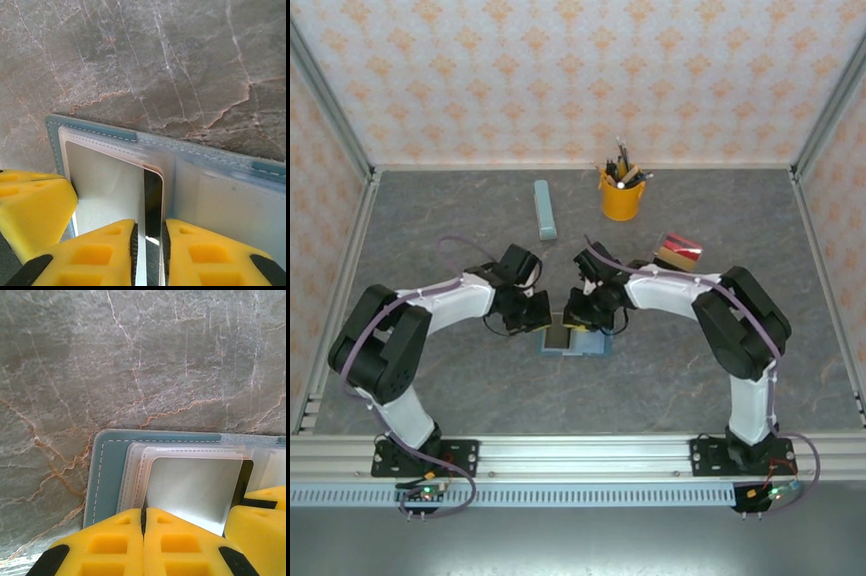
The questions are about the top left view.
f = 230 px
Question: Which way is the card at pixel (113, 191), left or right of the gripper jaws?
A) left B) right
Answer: A

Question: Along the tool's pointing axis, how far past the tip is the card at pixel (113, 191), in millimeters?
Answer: 15 millimeters

